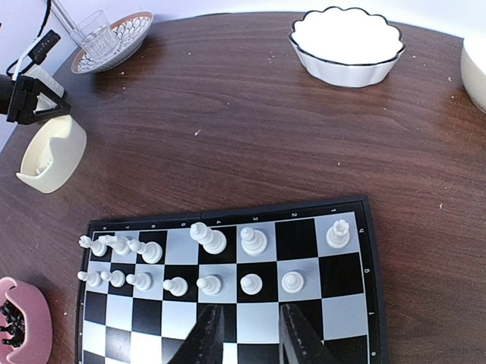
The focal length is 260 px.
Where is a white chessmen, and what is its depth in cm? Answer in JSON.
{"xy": [211, 239], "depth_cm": 18.3}
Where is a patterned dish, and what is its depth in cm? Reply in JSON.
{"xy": [130, 29], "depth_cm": 47.4}
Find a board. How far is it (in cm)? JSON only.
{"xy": [130, 325], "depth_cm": 18.5}
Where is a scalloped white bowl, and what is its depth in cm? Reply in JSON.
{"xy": [350, 47], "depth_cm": 29.1}
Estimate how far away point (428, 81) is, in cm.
25.2
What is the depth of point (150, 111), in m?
0.330
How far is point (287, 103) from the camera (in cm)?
27.9
